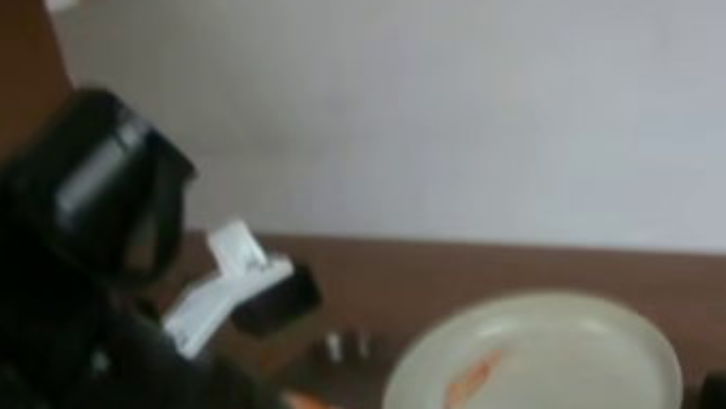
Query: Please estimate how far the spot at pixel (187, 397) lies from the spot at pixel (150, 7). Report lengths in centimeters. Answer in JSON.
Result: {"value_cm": 70.2}
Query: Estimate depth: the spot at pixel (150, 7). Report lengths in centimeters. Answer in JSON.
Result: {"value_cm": 89.8}
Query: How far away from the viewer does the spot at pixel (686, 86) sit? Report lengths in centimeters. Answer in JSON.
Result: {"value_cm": 57.1}
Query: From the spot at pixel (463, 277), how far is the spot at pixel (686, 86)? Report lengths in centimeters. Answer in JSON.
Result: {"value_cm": 26.4}
